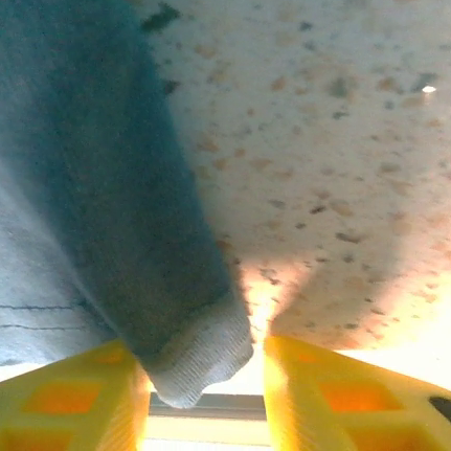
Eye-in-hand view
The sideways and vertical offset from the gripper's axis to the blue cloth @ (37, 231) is 30 millimeters to the left and 37 millimeters up.
